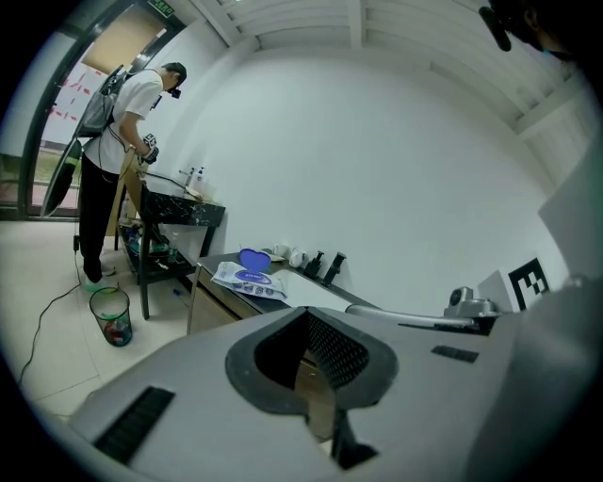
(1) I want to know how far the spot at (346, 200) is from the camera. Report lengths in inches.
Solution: 27.9 inches
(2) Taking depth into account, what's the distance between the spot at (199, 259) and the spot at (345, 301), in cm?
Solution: 61.8 centimeters
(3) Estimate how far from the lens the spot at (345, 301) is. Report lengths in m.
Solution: 0.621 meters
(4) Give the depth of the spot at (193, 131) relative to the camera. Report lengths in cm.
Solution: 102.3 centimeters
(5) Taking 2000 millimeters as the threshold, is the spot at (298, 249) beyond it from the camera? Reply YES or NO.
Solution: NO
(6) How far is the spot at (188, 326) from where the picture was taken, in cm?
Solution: 41.4 centimeters
